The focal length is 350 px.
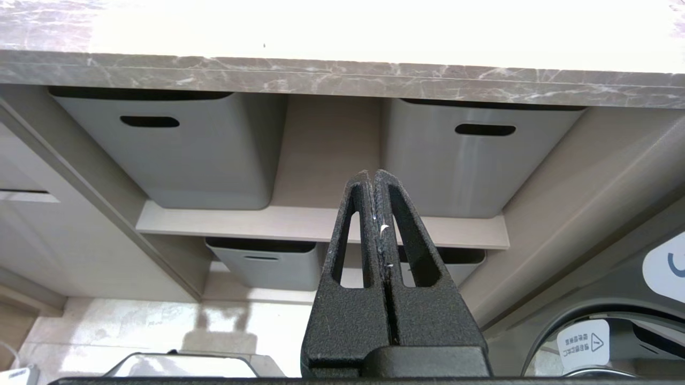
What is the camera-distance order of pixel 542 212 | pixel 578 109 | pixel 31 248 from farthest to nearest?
pixel 31 248 > pixel 542 212 > pixel 578 109

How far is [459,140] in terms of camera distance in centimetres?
46.2

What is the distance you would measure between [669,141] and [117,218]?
763mm

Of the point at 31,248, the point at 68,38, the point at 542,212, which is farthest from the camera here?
the point at 31,248

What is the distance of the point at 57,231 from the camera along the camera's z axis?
63.7 cm

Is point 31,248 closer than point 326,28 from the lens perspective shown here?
No

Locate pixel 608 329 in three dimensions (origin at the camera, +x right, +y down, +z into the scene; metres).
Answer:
(0.311, 0.165, 0.400)

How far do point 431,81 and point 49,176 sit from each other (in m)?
0.530

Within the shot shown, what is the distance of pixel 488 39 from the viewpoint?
28.6cm

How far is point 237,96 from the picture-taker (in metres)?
0.429

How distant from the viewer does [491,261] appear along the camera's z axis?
0.711 metres

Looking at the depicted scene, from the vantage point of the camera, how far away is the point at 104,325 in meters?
0.952

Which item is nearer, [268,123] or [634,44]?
[634,44]

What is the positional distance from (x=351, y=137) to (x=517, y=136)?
39.3 centimetres

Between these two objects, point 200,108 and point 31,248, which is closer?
point 200,108

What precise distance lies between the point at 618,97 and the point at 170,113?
473 millimetres

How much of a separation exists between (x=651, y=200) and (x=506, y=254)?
10.83 inches

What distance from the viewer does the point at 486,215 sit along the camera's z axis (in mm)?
637

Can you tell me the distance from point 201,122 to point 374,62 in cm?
28.0

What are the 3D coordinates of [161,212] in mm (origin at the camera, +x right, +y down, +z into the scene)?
(-351, 44, 664)

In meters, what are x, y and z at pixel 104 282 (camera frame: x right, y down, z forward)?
(-0.604, 0.236, 0.865)

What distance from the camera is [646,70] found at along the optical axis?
268 millimetres

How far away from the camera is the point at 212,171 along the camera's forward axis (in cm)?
55.1
